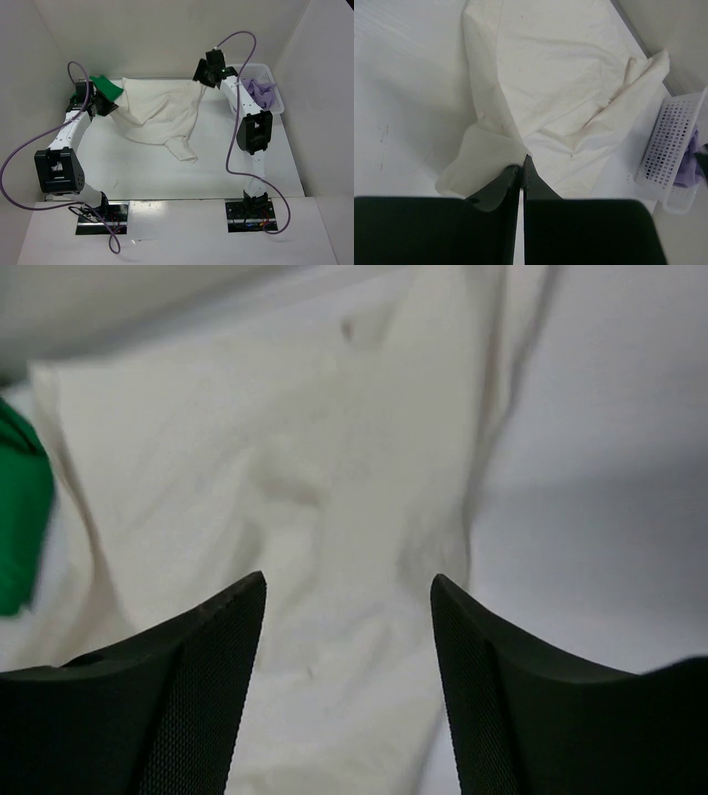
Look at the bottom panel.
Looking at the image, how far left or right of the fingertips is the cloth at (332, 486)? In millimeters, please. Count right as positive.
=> -20
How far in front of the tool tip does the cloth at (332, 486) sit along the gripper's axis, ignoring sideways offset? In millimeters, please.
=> 161
